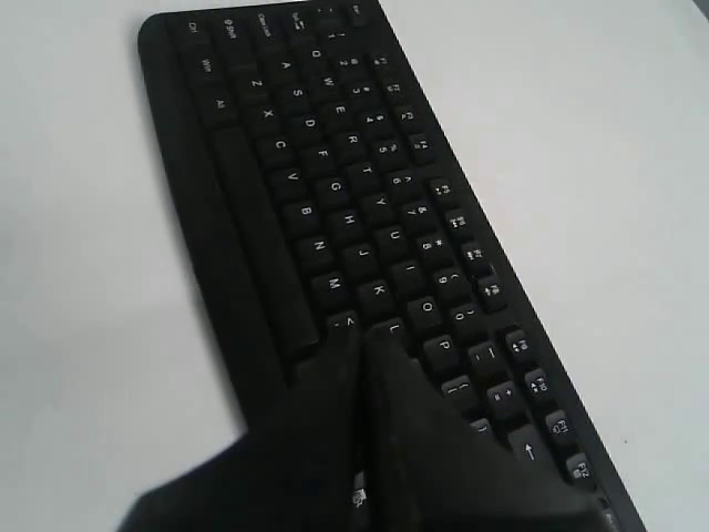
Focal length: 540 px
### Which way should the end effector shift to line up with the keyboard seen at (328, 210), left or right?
In this image, the keyboard seen at (328, 210) sits on the gripper's left.

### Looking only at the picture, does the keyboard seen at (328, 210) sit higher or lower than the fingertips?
The keyboard seen at (328, 210) is higher in the picture.

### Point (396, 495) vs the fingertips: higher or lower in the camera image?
Point (396, 495) is lower in the camera image.

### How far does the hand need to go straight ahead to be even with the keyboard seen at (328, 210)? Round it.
The approach-axis offset between the TCP and the keyboard seen at (328, 210) is 6 in.

